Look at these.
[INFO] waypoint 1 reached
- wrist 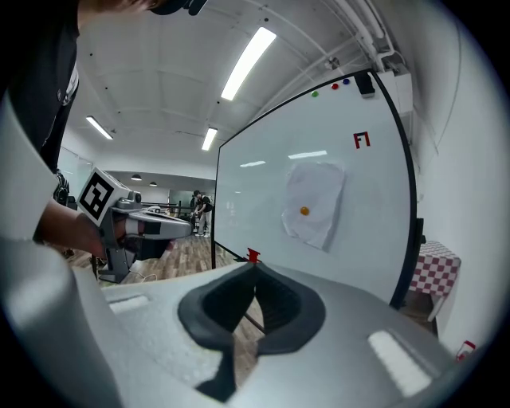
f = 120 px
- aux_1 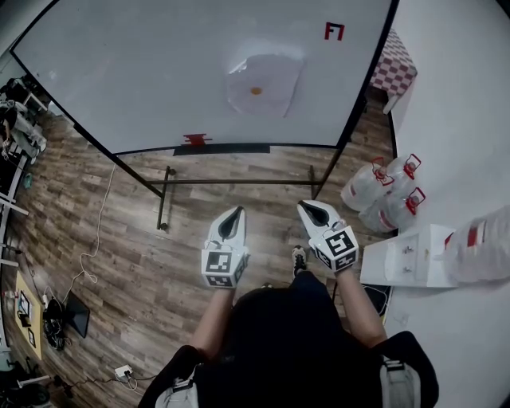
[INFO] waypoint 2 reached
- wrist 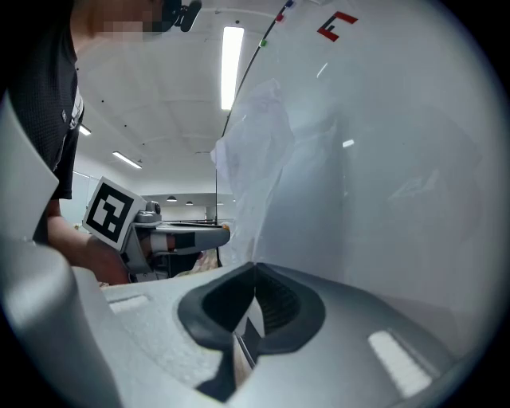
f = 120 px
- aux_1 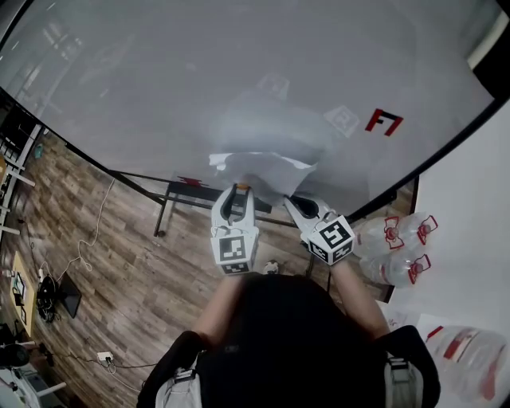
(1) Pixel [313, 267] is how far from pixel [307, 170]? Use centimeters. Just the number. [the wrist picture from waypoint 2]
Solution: 10
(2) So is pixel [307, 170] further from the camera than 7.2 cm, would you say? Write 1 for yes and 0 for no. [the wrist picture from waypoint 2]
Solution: 1
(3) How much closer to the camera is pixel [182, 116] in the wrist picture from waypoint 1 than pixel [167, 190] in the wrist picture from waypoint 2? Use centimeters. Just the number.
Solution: 169
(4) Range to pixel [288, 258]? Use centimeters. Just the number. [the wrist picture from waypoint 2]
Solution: 15
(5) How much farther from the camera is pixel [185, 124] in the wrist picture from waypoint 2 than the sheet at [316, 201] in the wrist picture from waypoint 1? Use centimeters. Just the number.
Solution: 240
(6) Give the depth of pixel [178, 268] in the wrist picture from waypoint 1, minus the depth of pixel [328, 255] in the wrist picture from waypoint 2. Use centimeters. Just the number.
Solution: 172
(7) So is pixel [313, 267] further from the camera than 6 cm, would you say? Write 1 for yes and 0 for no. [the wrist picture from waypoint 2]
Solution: 1
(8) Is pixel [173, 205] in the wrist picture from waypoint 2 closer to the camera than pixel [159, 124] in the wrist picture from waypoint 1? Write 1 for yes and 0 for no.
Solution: 0
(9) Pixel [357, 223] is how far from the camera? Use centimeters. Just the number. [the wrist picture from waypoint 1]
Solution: 30
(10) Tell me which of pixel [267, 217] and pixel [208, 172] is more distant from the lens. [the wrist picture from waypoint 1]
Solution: pixel [208, 172]
